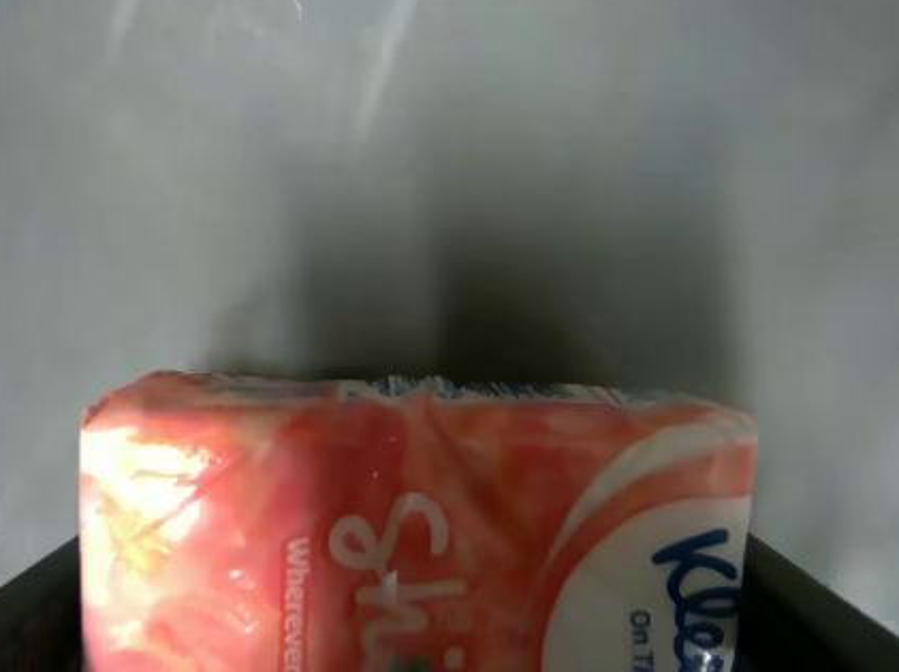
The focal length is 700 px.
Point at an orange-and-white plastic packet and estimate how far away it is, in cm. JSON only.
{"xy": [396, 523], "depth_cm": 6.6}
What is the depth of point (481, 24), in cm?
10.0
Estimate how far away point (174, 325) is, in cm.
10.4
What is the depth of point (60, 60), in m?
0.100
